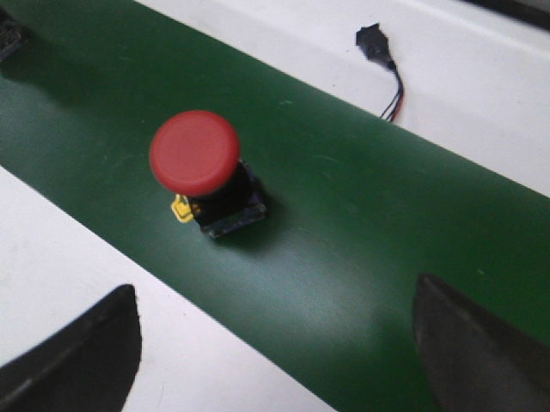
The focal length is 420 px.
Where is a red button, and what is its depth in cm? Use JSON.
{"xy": [195, 148], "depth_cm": 17.6}
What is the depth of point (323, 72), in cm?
34.9
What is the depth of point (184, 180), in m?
0.172
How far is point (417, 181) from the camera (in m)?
0.233
